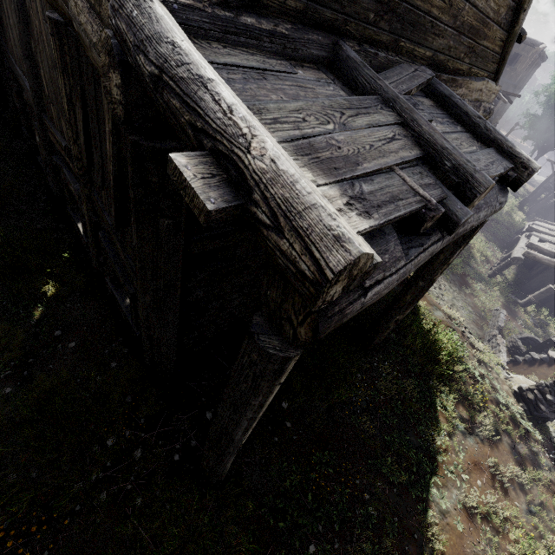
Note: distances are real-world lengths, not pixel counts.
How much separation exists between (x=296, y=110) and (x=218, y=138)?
942 mm

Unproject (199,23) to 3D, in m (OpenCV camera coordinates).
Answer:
(-0.60, -1.94, 2.12)

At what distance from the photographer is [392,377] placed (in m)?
6.76

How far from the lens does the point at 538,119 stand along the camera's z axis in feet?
107

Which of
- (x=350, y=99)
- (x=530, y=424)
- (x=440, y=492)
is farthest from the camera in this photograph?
(x=530, y=424)

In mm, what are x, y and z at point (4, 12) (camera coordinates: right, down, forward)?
(-5686, -5523, 5785)

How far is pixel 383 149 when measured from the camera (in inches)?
94.3

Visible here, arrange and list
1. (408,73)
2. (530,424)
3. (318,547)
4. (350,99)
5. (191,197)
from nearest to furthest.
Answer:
(191,197) < (350,99) < (408,73) < (318,547) < (530,424)

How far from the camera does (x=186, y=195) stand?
1487mm

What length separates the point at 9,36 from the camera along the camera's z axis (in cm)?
606

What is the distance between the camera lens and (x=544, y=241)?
18359 millimetres

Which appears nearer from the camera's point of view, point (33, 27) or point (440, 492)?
point (33, 27)

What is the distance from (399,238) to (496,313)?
15.4m

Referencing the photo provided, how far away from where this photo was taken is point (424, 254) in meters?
2.50

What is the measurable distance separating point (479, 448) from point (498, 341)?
737 centimetres

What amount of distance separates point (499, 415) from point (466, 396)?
0.80 m

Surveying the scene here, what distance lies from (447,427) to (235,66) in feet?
25.3

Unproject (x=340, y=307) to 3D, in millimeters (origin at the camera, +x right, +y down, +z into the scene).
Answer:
(408, 194, 1803)

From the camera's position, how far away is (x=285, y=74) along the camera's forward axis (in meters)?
2.55

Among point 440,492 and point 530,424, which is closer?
point 440,492

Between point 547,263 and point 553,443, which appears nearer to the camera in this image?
point 553,443

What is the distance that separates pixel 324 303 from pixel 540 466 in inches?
336

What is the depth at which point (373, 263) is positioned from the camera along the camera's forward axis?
1630mm
